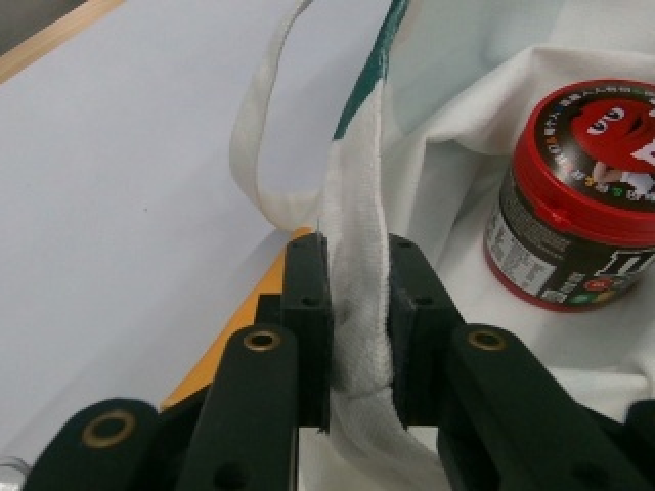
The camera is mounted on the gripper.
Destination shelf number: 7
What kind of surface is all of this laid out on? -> It's on a plain, white, flat surface that looks like a tabletop.
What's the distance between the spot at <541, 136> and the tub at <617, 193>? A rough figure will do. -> about 3 centimeters
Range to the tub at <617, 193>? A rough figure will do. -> about 14 centimeters
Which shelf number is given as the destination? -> Shelf 7
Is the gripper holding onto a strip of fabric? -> Yes, a strip of pale fabric is held between its jaws.
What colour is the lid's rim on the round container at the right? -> Bright red
